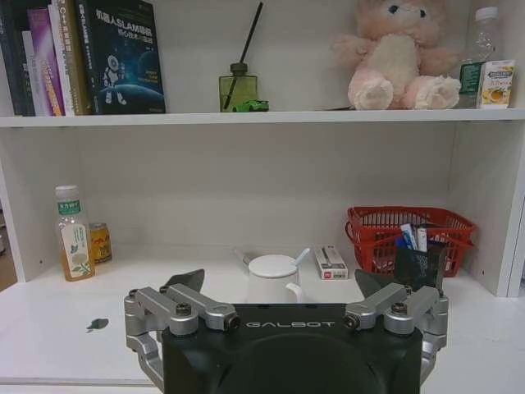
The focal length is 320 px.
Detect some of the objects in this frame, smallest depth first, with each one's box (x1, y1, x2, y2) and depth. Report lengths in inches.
1. white ceramic mug: [247, 255, 304, 304]; 19.9 in
2. small white box: [477, 60, 516, 109]; 21.8 in
3. black pouch: [394, 241, 447, 294]; 22.4 in
4. clear plastic bottle: [458, 7, 502, 108]; 23.0 in
5. green toy car: [233, 100, 269, 112]; 23.5 in
6. book: [48, 2, 75, 117]; 24.0 in
7. book: [52, 0, 91, 116]; 24.3 in
8. book: [27, 7, 65, 117]; 24.6 in
9. pink teddy bear: [335, 0, 461, 110]; 24.8 in
10. red plastic basket: [346, 207, 477, 277]; 25.8 in
11. book: [22, 30, 45, 117]; 26.1 in
12. book: [77, 0, 166, 114]; 26.6 in
13. plastic tea bottle: [56, 186, 95, 282]; 26.6 in
14. small white box: [313, 245, 349, 281]; 27.7 in
15. green glass diffuser bottle: [219, 62, 258, 112]; 29.7 in
16. yellow beverage can: [89, 223, 112, 263]; 30.3 in

